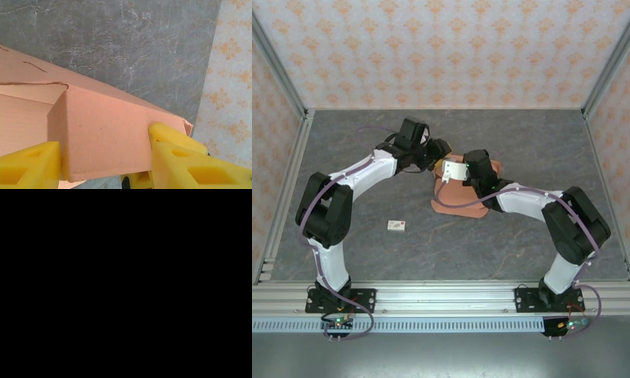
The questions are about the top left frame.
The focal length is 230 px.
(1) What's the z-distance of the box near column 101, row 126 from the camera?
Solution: Approx. 10.6 centimeters
